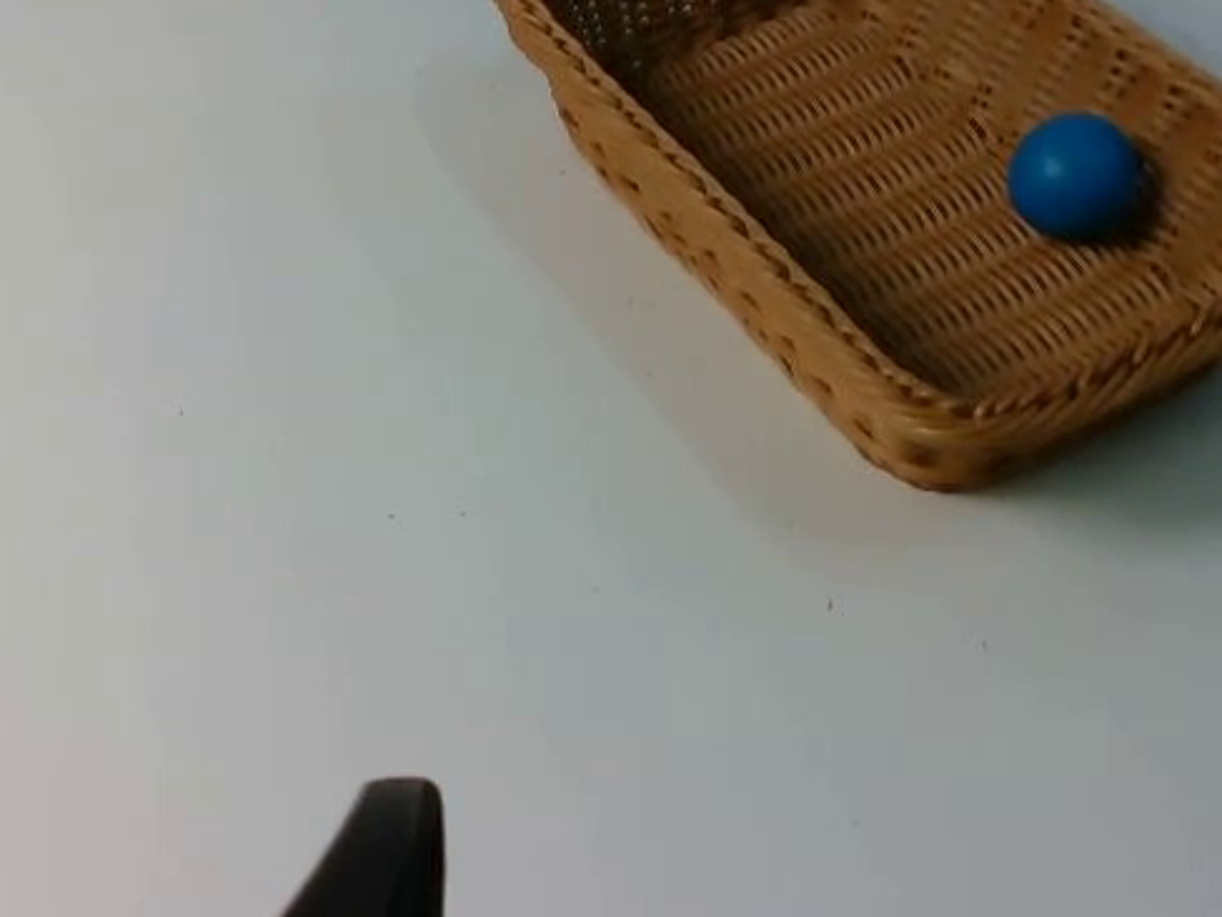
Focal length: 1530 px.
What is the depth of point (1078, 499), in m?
0.50
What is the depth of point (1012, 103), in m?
0.61
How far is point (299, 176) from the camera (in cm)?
60.6
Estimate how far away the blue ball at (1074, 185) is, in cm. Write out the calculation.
Physical span ≈ 4.4 cm
Endpoints: (1074, 113), (1074, 239)
Span in pixels = 239 − 113 = 126 px
Distance = focal length × physical span ÷ span in pixels = 1530 × 4.4 ÷ 126 = 53.4 cm
